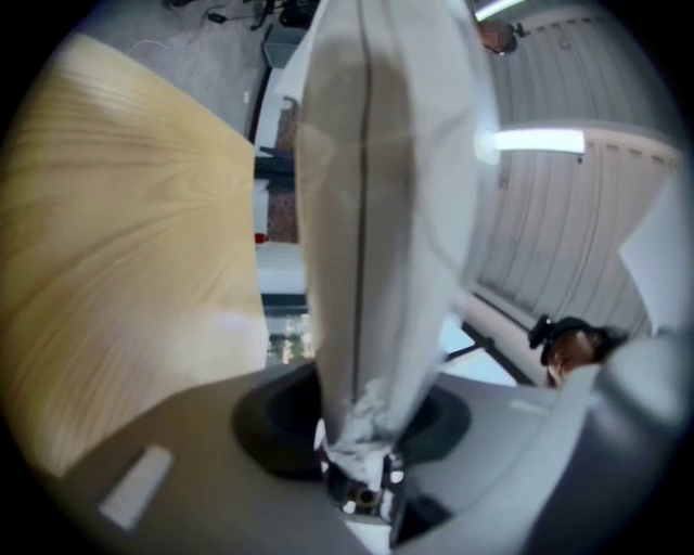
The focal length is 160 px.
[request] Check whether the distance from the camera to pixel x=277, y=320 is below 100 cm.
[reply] no
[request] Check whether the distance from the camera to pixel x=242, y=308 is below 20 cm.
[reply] no
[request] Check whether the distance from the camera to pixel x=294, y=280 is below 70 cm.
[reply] no
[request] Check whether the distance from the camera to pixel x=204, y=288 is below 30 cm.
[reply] yes
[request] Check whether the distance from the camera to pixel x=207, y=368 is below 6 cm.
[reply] no
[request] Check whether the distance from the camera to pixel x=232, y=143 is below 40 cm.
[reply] yes
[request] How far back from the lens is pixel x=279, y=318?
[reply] 149.9 cm
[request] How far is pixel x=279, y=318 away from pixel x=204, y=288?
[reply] 148.1 cm
